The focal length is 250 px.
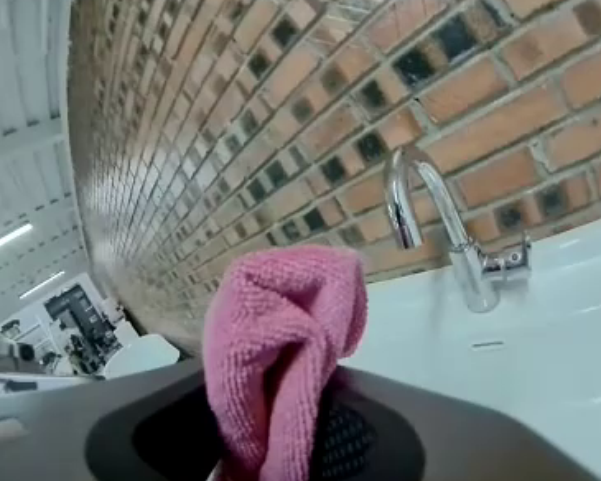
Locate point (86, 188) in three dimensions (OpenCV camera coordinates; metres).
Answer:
(-1.793, -0.443, 1.611)

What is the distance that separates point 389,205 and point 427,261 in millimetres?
259

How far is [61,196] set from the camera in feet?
8.137

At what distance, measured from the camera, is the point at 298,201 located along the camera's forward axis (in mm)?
510

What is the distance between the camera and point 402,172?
0.709 feet

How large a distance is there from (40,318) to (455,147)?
586.3 cm

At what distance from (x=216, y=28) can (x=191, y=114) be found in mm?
222

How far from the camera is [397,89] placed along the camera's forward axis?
1.036 feet

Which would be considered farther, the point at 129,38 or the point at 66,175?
the point at 66,175

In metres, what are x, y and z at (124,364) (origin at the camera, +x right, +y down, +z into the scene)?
(-1.586, 1.180, 1.808)

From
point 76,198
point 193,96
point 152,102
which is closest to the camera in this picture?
point 193,96

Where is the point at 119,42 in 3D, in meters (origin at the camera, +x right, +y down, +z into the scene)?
(-0.576, -0.671, 0.553)

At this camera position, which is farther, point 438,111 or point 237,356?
point 438,111

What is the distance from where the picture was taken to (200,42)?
0.427 m

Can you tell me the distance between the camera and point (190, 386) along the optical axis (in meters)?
0.068

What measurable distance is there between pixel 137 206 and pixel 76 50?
35.50 inches

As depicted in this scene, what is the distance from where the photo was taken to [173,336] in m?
1.935

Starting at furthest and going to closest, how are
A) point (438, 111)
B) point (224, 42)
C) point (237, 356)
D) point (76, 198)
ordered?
point (76, 198), point (224, 42), point (438, 111), point (237, 356)

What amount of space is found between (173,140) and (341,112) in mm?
522

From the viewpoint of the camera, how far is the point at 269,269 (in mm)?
76

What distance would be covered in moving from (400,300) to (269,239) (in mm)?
335

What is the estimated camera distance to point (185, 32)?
16.84 inches
